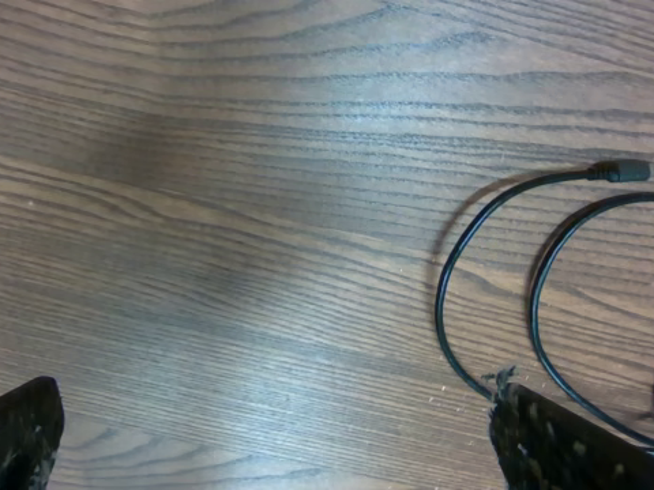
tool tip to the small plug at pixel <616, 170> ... 25 centimeters
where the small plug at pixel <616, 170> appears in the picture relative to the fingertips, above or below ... above
